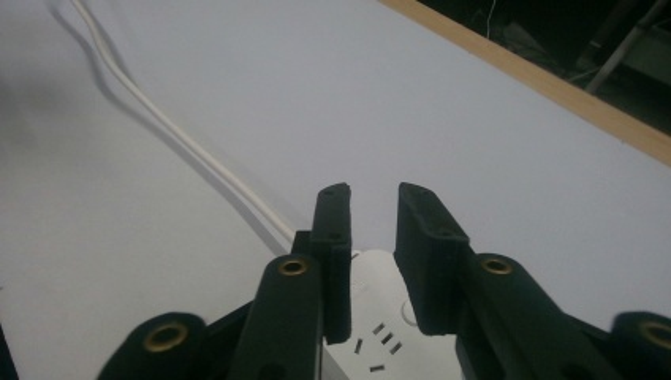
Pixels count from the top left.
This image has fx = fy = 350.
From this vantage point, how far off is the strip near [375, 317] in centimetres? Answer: Looks like 18.3 centimeters.
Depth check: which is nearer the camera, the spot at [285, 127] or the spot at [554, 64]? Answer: The spot at [285, 127], by the look of it.
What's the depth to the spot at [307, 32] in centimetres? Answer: Estimated at 42.6 centimeters.
